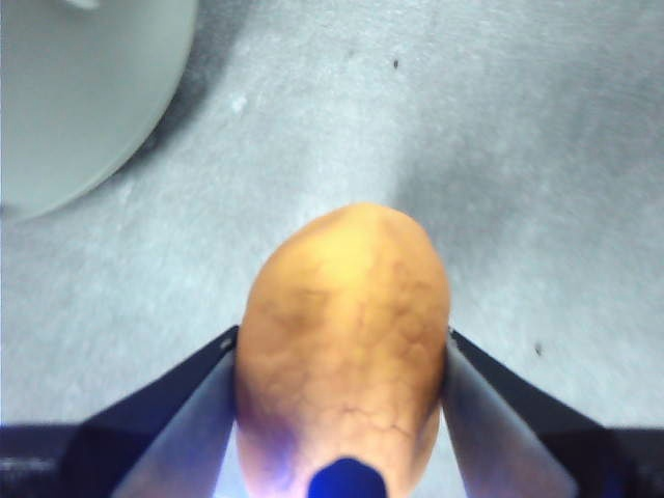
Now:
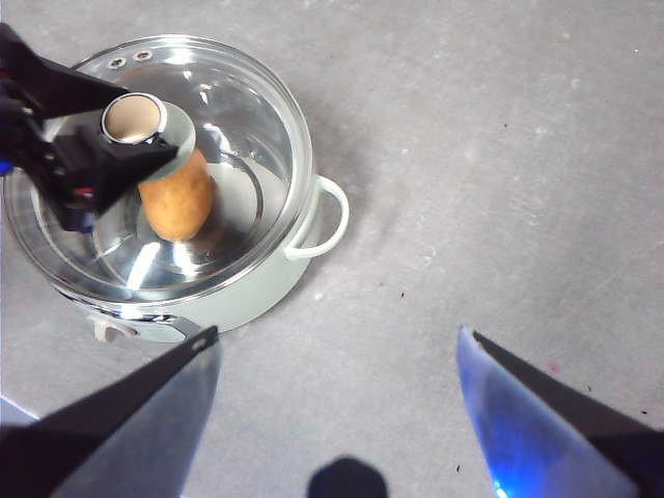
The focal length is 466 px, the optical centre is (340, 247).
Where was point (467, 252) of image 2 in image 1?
out of view
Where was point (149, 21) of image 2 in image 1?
out of view
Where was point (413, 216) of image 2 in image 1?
out of view
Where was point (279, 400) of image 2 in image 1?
[215, 295]
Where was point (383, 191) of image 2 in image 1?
out of view
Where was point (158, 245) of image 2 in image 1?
out of view
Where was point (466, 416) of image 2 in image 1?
[542, 260]
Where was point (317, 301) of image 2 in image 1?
[241, 113]
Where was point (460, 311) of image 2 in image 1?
[511, 70]
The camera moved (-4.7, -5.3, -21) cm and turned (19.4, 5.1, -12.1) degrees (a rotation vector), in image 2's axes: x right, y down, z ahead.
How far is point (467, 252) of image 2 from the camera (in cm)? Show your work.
Match in image 1: out of view, so can't triangulate
Depth by eye ≈ 49.2 cm
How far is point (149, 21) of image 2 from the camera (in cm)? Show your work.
Match in image 1: out of view, so can't triangulate
Depth by eye ≈ 59.2 cm
